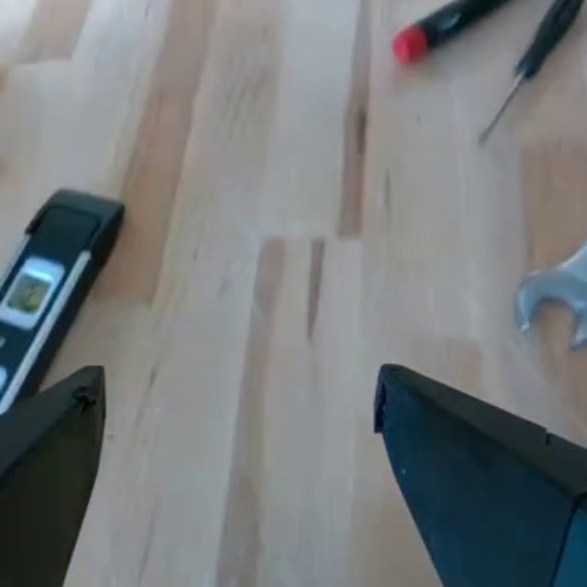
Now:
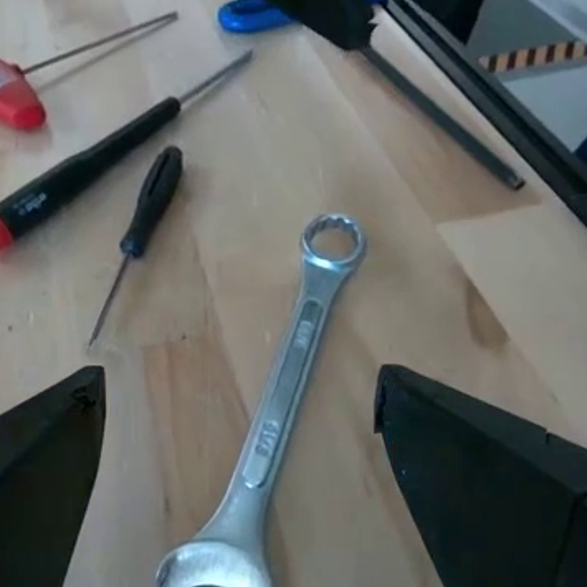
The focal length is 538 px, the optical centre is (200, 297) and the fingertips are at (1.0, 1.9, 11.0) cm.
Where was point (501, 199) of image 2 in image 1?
out of view
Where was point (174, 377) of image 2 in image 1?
[548, 172]
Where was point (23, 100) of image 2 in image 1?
out of view
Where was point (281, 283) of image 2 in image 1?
out of view
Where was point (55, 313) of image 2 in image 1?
[456, 112]
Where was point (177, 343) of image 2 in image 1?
[554, 148]
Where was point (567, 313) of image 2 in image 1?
out of view
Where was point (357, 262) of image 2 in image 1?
out of view
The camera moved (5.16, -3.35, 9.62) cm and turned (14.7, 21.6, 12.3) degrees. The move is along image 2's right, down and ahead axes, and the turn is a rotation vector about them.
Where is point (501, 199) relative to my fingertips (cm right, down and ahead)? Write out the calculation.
Match in image 1: out of view, so can't triangulate
Depth ≈ 20.5 cm
Right of the camera = (x - centre x) · depth / focal length = (501 - 200) · 20.5 / 538 = 11.5 cm
Down from the camera = (y - centre y) · depth / focal length = (199 - 297) · 20.5 / 538 = -3.7 cm
From the fingertips = (right, down, depth) - fingertips = (11.5, -3.7, 20.5) - (1.0, 1.9, 11.0) = (10.5, -5.6, 9.5) cm
Would closing now pinch that exact spot? no
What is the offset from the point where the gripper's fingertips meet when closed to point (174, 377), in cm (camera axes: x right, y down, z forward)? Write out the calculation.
Match in image 1: (548, 172)
Lens distortion: small
Corrected for the turn = (548, 172) rotated by (-14.7, -21.6, -12.3) degrees = (287, 281)
Shift in x = 287 - 174 = 113 px
Pixels from centre = 287 - 200 = 87 px
Depth = (focal length · move right - pixels from centre · move ahead) / shift = (538 · 5.16 - 87 · 9.62) / 113 = (2776.08 - 836.94) / 113 = 1939.14 / 113 = 17.2 cm
Right of the camera = (x - centre x) · depth / focal length = (174 - 200) · 17.2 / 538 = -0.8 cm
Down from the camera = (y - centre y) · depth / focal length = (377 - 297) · 17.2 / 538 = 2.6 cm
From the fingertips = (right, down, depth) - fingertips = (-0.8, 2.6, 17.2) - (1.0, 1.9, 11.0) = (-1.8, 0.7, 6.2) cm
Would closing now pinch that exact spot? no
